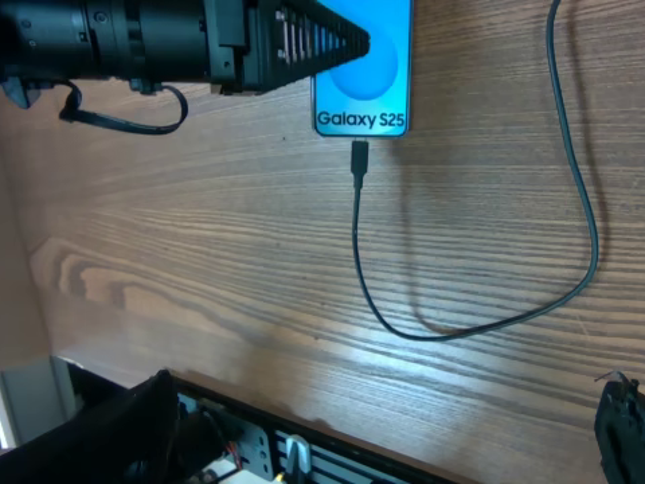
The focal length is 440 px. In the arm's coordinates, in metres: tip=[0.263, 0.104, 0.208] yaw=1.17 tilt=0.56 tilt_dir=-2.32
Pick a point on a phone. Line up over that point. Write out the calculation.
Phone: pixel (360, 92)
Going straight down, the gripper lands at: (564, 225)
Error right in the picture: about -0.138 m
Error up in the picture: about 0.084 m
Picture right, in the arm's axes = (cos(yaw), sin(yaw)) = (cos(1.17), sin(1.17)) = (0.390, 0.921)
Picture up, in the arm's axes = (-sin(yaw), cos(yaw)) = (-0.921, 0.390)
Move = error right * picture right + error up * picture up = -0.138 * (0.390, 0.921) + 0.084 * (-0.921, 0.390) = (-0.131, -0.094) m
New position = tip + move = (0.263, 0.104) + (-0.131, -0.094) = (0.132, 0.010) m
Length of the move = sqrt((-0.131)^2 + (-0.094)^2) = 0.161 m
Lined up already (within 0.02 m)? 0.161 >= 0.02, so no
